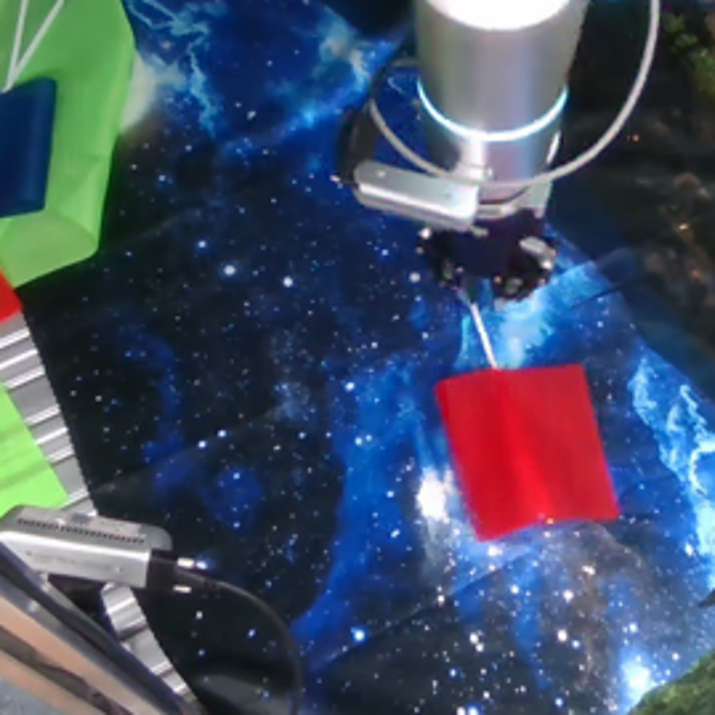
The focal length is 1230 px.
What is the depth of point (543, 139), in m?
0.809
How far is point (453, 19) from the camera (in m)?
0.693
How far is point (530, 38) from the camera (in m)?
0.701
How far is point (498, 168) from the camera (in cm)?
81.4
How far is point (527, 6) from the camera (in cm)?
67.6
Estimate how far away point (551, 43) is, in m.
0.717
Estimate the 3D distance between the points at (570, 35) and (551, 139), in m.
0.102
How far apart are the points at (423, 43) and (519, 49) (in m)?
0.068
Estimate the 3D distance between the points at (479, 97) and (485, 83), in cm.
1.4
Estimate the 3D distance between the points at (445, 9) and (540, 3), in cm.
5.5
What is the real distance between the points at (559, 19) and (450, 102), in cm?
9.7
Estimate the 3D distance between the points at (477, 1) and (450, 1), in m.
0.018
